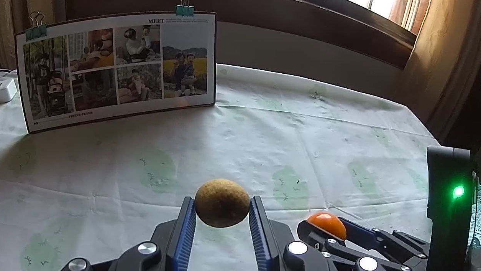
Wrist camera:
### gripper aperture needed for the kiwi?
2.8 cm

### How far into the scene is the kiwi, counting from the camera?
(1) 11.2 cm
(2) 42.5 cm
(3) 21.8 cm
(1)

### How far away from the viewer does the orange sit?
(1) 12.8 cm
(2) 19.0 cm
(2)

